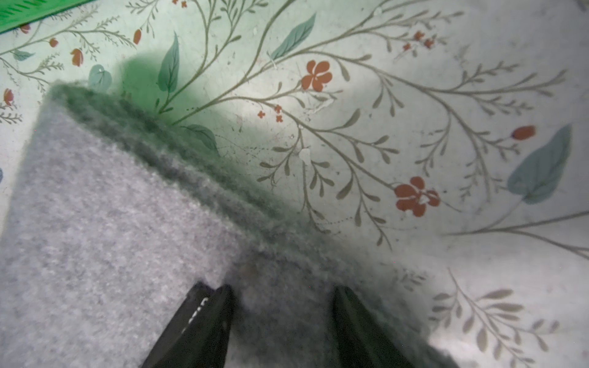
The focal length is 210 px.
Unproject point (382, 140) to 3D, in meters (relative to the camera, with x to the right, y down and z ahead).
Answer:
(0.051, -0.020, 0.110)

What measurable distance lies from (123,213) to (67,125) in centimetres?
4.9

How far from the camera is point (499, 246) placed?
100mm

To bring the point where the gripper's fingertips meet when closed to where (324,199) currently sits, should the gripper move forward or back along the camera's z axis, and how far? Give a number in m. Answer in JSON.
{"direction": "forward", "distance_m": 0.023}

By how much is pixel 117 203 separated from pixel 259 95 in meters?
0.092

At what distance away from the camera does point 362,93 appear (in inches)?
4.38

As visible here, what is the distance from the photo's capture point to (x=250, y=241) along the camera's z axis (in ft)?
0.317

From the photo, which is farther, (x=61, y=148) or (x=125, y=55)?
(x=125, y=55)

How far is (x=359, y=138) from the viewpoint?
113 millimetres

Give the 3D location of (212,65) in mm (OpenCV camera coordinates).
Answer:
(-47, -68, 129)

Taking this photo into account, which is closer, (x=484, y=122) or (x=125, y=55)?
(x=484, y=122)

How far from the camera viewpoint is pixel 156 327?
0.100m

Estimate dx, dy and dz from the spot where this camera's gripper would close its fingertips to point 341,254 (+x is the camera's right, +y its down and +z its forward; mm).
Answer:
(31, -12, 22)

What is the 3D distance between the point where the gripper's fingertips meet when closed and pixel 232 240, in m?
0.036

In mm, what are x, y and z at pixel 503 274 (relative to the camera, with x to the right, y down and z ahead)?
(106, 43, 100)

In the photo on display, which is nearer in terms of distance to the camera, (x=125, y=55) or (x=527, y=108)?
(x=527, y=108)

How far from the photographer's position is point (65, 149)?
0.102 metres

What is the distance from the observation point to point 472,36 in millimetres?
99

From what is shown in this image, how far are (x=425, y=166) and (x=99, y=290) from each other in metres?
0.176

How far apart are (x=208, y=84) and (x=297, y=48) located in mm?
58

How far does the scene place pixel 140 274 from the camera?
10.2 cm

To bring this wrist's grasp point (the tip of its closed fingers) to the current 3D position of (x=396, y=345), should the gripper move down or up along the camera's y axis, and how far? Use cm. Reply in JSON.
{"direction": "down", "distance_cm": 1.9}

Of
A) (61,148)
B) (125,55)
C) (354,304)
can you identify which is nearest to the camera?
(354,304)

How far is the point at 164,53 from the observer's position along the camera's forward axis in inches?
5.37

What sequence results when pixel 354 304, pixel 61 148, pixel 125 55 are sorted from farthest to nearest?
pixel 125 55, pixel 61 148, pixel 354 304

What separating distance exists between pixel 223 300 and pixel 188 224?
3.6cm

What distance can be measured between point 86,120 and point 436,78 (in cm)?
17.5
